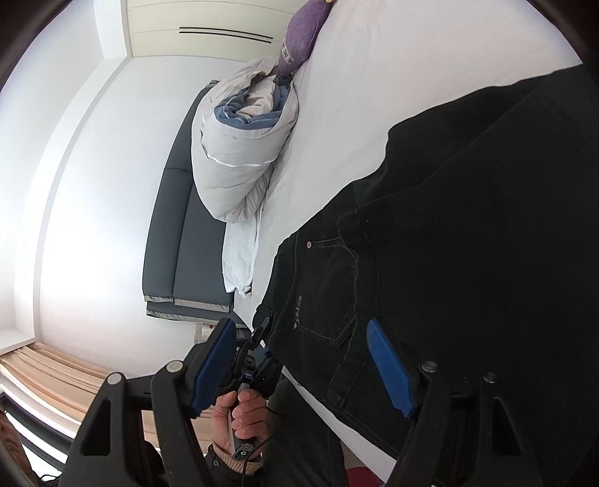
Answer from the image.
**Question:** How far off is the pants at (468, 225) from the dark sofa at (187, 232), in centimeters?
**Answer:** I get 155.0 cm.

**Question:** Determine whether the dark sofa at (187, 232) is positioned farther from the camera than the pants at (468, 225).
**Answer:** yes

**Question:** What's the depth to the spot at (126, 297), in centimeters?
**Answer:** It's roughly 130.5 cm from the lens.

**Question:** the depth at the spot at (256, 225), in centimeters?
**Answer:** It's 100.0 cm away.

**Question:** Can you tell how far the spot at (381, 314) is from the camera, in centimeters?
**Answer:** Roughly 17.4 cm.

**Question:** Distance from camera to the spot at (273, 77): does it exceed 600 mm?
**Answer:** yes

